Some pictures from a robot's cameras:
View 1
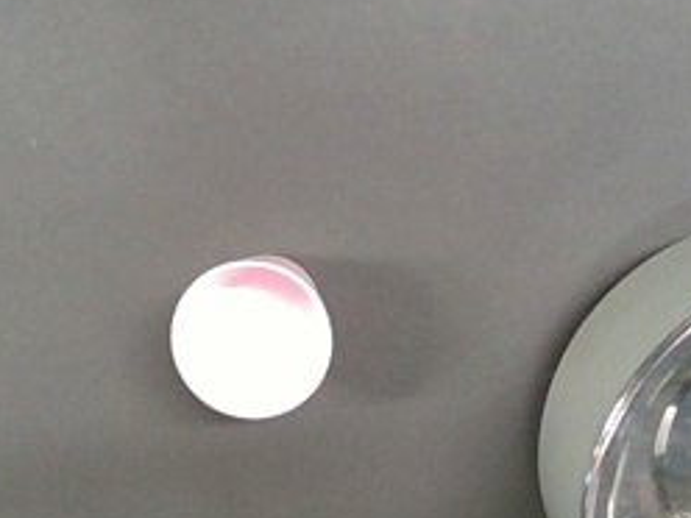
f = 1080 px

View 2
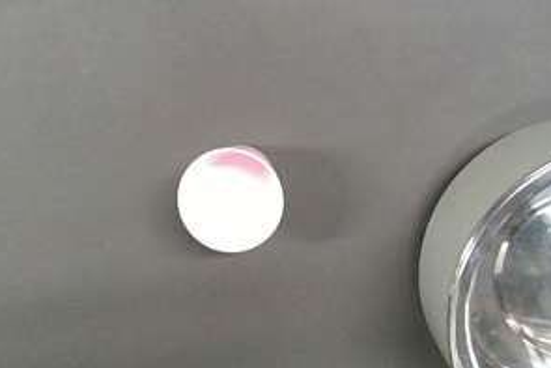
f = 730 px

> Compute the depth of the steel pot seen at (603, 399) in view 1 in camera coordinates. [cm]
49.4
